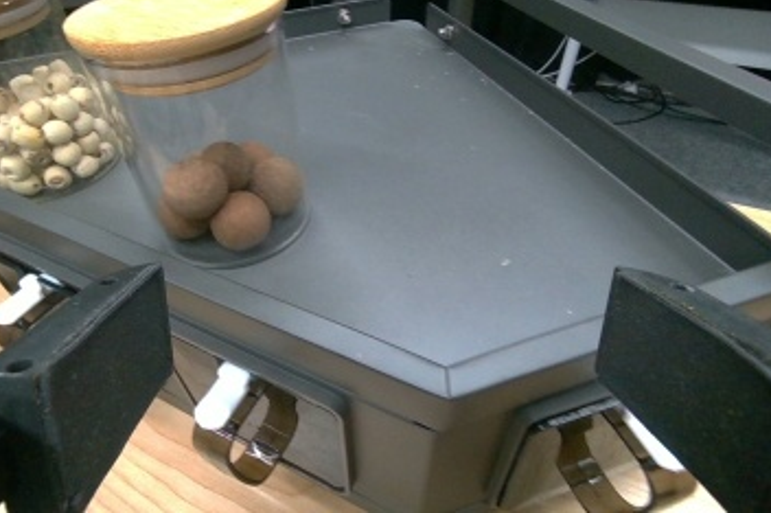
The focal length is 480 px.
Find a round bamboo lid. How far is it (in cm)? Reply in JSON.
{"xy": [150, 25], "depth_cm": 13.1}
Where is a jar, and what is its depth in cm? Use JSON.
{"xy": [182, 44], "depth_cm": 12.3}
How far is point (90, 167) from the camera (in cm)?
22.5
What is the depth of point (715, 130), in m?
1.57
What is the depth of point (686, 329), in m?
0.07
